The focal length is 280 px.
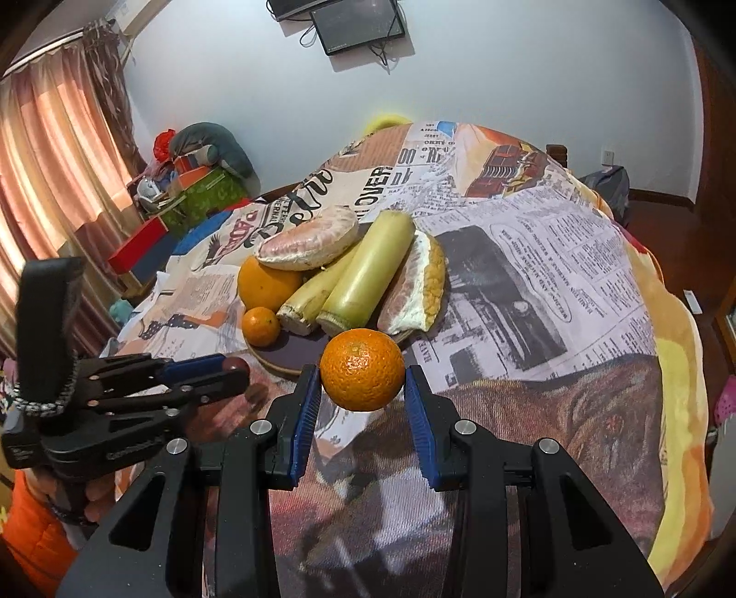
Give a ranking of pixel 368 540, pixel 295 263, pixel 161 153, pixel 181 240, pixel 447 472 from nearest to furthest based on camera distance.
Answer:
pixel 447 472
pixel 368 540
pixel 295 263
pixel 181 240
pixel 161 153

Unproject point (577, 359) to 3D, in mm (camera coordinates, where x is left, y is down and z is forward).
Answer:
(-158, 39, 160)

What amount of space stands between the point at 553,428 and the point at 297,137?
169.3 cm

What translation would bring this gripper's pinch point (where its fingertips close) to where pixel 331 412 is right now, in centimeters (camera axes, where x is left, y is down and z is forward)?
(2.0, 3.4, 5.0)

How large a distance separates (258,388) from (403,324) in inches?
4.90

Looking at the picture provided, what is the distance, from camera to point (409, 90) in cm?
109.3

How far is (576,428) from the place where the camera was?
0.13m

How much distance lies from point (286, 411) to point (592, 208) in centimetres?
42.5

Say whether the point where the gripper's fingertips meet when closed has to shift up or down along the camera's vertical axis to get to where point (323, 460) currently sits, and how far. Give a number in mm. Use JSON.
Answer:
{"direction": "down", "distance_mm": 57}

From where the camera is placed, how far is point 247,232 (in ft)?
1.52

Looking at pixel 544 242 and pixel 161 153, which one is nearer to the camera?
pixel 544 242

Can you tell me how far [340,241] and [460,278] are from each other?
4.22 inches

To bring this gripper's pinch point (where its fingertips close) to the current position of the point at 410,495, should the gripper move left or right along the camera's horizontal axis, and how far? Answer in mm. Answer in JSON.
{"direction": "right", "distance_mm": 25}

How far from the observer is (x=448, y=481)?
6.4cm

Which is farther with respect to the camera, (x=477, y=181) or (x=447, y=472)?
(x=477, y=181)

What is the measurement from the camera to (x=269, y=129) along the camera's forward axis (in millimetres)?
1372

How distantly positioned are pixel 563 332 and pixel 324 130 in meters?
1.55

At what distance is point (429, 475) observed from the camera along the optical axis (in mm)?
68

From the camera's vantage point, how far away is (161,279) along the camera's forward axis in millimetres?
729

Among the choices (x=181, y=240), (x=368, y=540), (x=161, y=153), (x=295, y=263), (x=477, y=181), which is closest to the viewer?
(x=368, y=540)

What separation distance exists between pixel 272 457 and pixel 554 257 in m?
0.28

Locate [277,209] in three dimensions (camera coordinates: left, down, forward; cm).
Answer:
(15.4, -18.0, 49.9)

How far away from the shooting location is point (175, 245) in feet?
3.40

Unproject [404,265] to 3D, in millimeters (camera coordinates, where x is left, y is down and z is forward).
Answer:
(-36, -32, 226)

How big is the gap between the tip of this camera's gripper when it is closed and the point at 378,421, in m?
0.05

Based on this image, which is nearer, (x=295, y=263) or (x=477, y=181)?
(x=295, y=263)

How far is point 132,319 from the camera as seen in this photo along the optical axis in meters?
0.72
